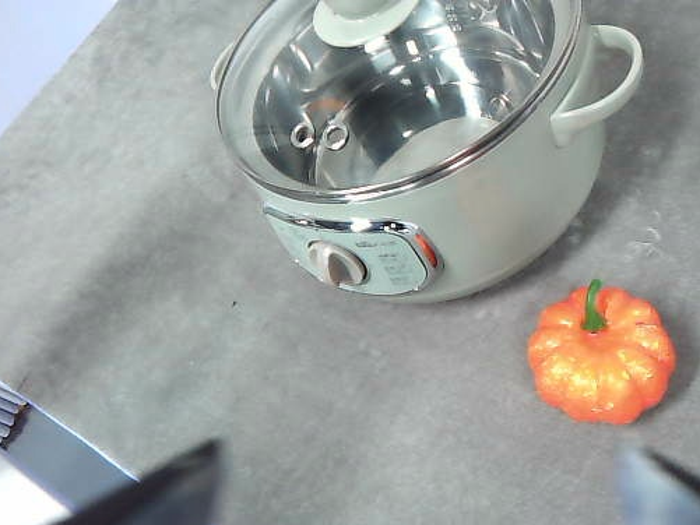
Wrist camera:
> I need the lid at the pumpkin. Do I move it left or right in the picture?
right
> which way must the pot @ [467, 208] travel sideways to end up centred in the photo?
left
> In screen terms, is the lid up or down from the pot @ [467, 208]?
up
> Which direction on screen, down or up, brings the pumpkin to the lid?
up
